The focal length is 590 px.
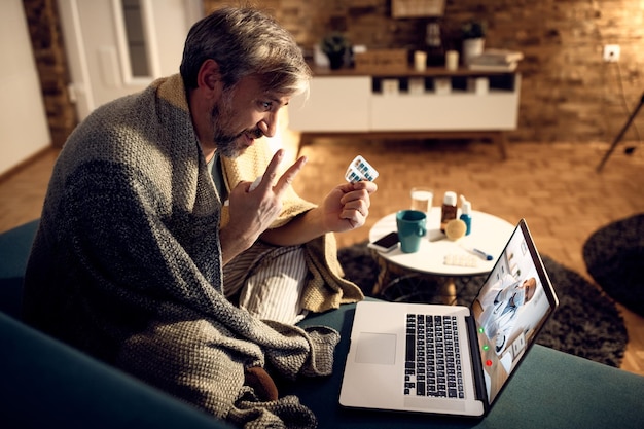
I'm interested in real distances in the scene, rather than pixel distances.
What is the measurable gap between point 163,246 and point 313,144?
125 inches

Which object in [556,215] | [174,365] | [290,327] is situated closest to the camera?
[174,365]

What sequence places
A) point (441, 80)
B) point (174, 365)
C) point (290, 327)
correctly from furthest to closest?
1. point (441, 80)
2. point (290, 327)
3. point (174, 365)

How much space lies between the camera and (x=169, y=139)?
1214mm

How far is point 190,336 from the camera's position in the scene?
1.13 m

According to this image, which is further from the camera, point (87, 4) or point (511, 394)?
point (87, 4)

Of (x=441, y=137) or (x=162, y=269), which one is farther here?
(x=441, y=137)

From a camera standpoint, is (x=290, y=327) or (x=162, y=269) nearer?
(x=162, y=269)

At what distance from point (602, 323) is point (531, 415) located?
109 cm

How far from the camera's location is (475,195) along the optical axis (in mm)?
3248

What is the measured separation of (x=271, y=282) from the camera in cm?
152

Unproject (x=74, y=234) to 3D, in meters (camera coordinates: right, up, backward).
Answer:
(-0.47, -0.04, -1.10)

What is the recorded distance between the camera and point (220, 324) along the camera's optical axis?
121cm

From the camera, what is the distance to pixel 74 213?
110 centimetres

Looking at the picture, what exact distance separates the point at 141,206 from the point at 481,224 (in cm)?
133

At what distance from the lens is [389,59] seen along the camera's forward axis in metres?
3.71

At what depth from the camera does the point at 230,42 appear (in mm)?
1196

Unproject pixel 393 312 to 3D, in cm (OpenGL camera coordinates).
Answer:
(18, -24, -145)

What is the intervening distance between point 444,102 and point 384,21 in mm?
714

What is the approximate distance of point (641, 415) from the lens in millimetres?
1133

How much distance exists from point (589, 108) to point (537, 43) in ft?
1.92

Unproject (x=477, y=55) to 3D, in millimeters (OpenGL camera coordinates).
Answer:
(968, 991, -3643)

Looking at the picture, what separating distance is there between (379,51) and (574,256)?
182 centimetres
